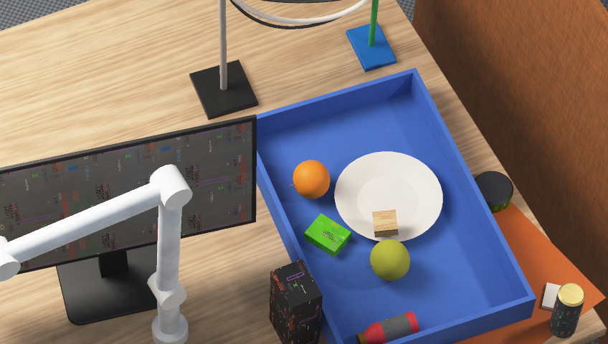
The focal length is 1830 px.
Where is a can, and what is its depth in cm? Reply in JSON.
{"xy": [495, 190], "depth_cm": 374.9}
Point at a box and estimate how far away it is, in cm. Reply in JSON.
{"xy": [295, 304], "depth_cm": 341.5}
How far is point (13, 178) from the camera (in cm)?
326.2
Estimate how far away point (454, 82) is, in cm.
458.4
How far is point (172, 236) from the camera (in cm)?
326.0
